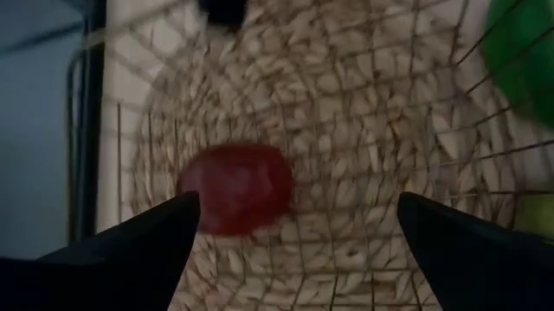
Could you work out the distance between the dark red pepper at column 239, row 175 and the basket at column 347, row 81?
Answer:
I get 12.8 centimetres.
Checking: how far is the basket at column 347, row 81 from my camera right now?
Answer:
25.0 centimetres or so.
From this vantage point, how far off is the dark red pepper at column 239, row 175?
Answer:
Approximately 21.0 centimetres.
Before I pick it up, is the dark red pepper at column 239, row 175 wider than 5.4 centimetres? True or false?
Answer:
True
